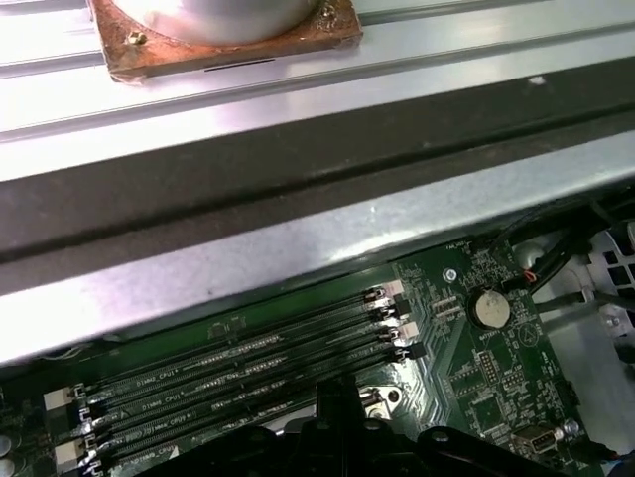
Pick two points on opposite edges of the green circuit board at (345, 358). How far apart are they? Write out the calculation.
Actual size ≈ 24.1 cm
Edges: (67, 359), (554, 358)
Size in the image = √((554 − 67)² + (359 − 358)²) = 487 px
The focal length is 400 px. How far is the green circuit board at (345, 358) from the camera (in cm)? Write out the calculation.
Distance = focal length × actual size / size in the image = 400 × 24.1 / 487 = 19.8 cm
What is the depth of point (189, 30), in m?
0.22
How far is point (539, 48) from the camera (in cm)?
28.3
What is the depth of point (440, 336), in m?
0.20
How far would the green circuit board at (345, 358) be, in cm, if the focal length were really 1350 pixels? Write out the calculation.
Distance = focal length × actual size / size in the image = 1350 × 24.1 / 487 = 66.8 cm
